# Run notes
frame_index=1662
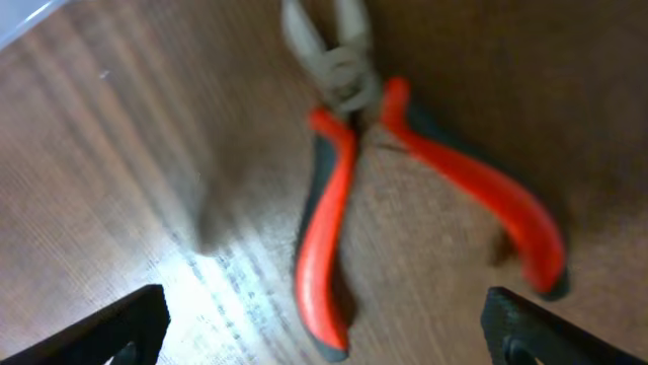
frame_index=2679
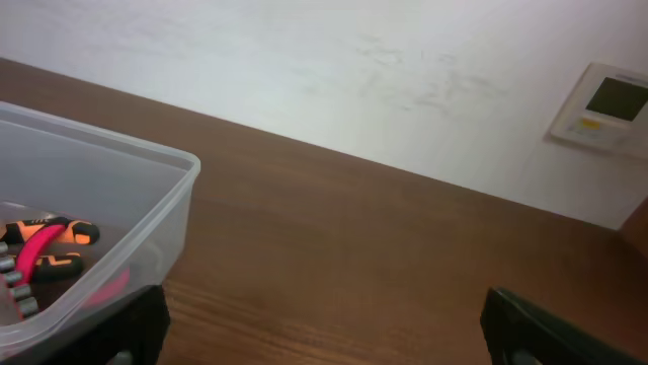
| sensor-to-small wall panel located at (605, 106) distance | 52.7 centimeters. |
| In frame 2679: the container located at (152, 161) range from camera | 28.4 centimeters. |
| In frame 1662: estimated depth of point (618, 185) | 9.6 centimeters. |
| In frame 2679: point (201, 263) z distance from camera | 31.6 centimeters. |
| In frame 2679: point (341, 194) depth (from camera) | 49.5 centimeters. |
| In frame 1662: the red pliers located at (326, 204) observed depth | 9.3 centimeters. |
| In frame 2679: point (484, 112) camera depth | 56.4 centimeters. |
